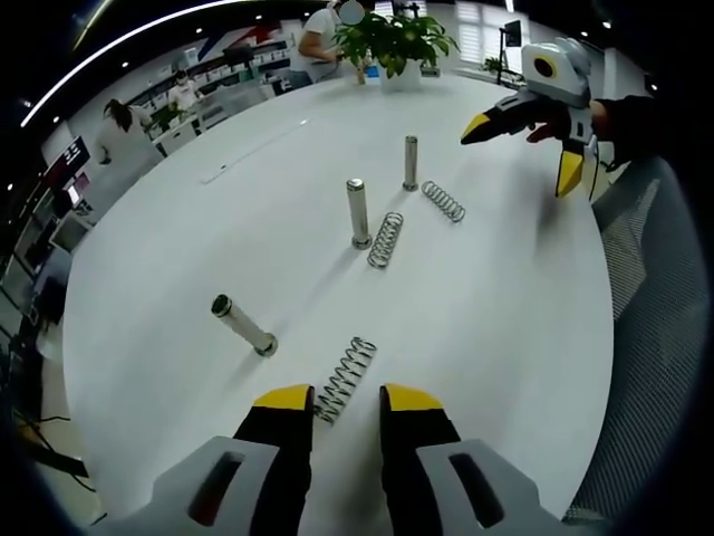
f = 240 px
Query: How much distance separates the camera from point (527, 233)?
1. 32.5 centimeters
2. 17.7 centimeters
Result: 2.
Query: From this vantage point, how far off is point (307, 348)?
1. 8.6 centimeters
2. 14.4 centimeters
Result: 2.
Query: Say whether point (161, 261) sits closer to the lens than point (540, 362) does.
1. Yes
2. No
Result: 2.
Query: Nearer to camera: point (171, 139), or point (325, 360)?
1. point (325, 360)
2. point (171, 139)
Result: 1.
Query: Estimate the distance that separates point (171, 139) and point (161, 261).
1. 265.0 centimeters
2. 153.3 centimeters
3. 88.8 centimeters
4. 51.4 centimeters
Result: 1.
